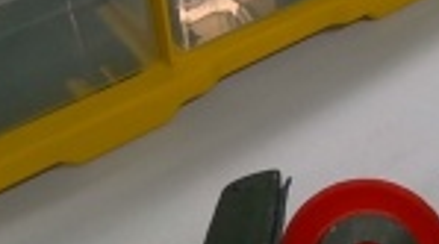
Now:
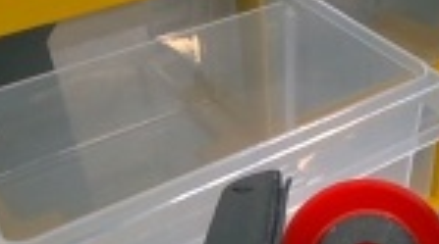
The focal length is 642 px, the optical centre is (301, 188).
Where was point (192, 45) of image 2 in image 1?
out of view
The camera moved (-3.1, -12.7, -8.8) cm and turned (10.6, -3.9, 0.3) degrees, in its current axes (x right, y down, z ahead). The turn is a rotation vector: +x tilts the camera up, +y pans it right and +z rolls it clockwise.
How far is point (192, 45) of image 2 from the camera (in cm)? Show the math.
In image 1: out of view, so can't triangulate
Estimated depth ≈ 20.5 cm
